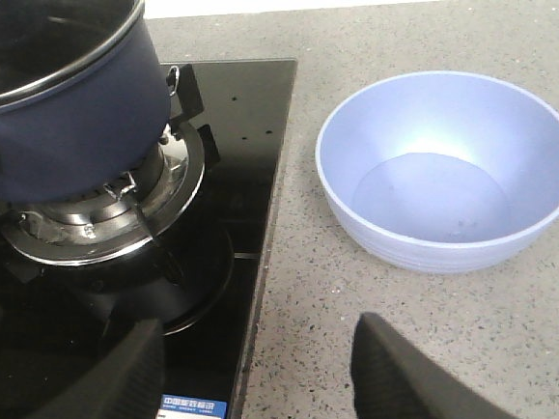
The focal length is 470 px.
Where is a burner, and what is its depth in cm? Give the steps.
Pixel: (94, 227)
Edges: (16, 248), (204, 166)
Size in pixels = √((204 - 16)² + (248 - 166)²) = 205 px
Real size ≈ 15.9 cm
Distance from the camera = focal length × real size / size in pixels = 470 × 15.9 / 205 = 36.5 cm
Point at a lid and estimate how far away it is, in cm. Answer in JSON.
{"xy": [13, 48], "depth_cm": 26.8}
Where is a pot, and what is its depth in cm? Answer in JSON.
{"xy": [59, 94], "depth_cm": 25.8}
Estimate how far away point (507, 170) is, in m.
0.317
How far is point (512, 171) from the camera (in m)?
0.313
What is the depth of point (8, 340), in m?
0.325
